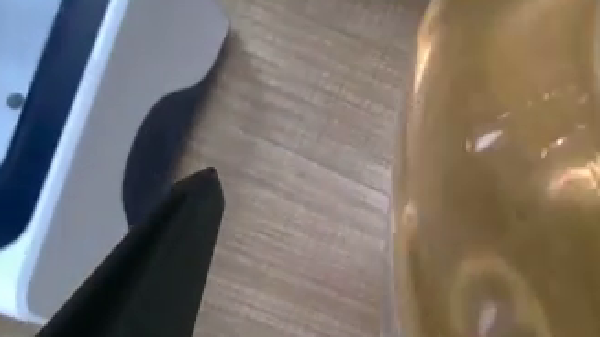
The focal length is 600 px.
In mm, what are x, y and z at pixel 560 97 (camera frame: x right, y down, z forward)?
(82, -23, 179)

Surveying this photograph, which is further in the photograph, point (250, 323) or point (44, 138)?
point (250, 323)

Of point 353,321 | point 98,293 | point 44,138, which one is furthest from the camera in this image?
point 353,321

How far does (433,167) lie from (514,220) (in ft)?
0.096

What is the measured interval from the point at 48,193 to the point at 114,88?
0.091 ft

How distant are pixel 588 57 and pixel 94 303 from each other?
160 millimetres

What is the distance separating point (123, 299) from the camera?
3.51 inches

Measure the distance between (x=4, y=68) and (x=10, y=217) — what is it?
1.34 inches

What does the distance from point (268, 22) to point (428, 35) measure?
0.055 m

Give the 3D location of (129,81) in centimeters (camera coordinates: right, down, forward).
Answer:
(-3.9, -2.0, 15.4)

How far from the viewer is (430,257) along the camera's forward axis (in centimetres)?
17.2

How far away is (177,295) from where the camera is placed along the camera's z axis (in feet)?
0.336

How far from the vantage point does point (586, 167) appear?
0.566 feet

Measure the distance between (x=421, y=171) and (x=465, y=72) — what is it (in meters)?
0.035

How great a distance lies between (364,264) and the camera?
0.186 m

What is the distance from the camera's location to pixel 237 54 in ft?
0.687

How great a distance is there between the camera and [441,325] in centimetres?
16.7

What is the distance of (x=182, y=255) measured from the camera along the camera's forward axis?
0.105 m

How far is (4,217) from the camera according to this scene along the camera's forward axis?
14.0 centimetres

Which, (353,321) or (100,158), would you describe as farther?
(353,321)

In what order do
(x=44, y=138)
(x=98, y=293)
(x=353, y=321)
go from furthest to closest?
(x=353, y=321) > (x=44, y=138) > (x=98, y=293)

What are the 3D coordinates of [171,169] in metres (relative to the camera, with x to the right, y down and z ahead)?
(-0.037, 0.001, 0.189)

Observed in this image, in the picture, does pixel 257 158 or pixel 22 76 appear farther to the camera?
pixel 257 158
